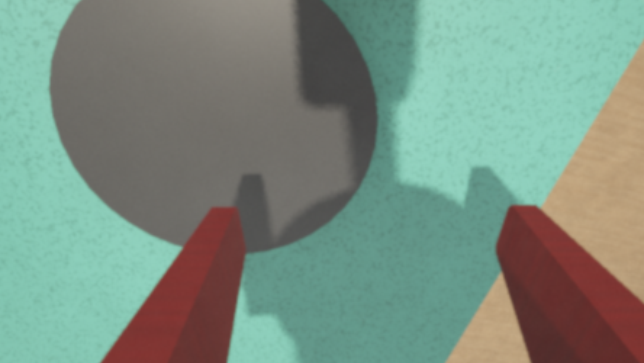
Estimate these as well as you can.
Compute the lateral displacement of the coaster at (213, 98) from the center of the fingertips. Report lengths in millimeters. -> Left: 47 mm.
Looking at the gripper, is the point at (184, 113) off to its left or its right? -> Left.
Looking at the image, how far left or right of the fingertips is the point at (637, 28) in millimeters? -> Right: 85 mm.
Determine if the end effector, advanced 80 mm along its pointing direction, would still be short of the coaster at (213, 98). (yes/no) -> No.
